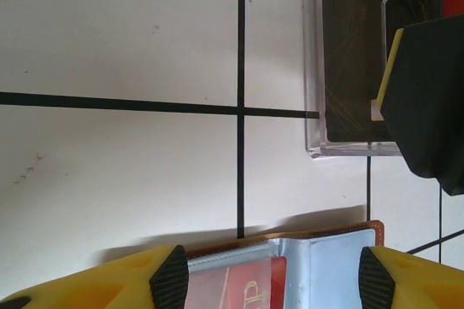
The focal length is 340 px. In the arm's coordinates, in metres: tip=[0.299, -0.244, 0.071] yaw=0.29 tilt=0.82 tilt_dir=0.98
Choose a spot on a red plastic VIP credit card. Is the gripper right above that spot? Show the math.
Red plastic VIP credit card: at (234, 302)
Spot straight below the gripper: (178, 222)
Offset right in the image ≈ 0.021 m
Offset up in the image ≈ -0.037 m
Image right, in the arm's axes = (cos(yaw), sin(yaw)) = (cos(0.29), sin(0.29)) = (0.958, 0.286)
Image up, in the arm's axes = (-sin(yaw), cos(yaw)) = (-0.286, 0.958)
Move = offset right × image right + offset up × image up = 0.021 × (0.958, 0.286) + (-0.037) × (-0.286, 0.958) = (0.031, -0.029) m
Goal = tip + move = (0.299, -0.244) + (0.031, -0.029) = (0.330, -0.273) m
Distance to move = √(0.031² + (-0.029)²) = 0.042 m
Lined up (within 0.02 m)? 0.042 ≥ 0.02, so no
